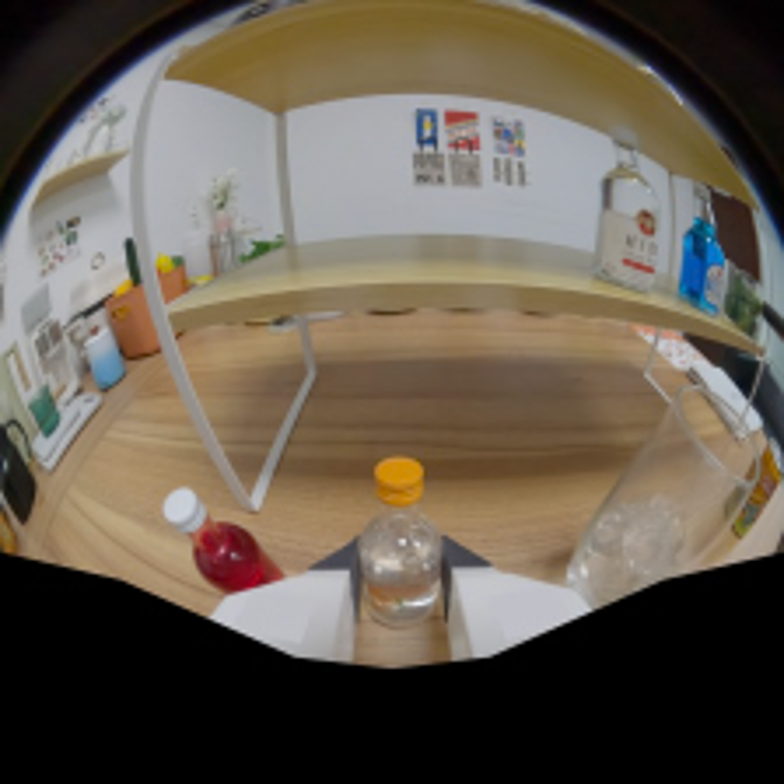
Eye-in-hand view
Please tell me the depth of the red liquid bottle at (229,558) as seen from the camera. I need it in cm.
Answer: about 10.9 centimetres
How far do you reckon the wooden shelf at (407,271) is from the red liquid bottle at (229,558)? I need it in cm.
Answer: about 15.0 centimetres
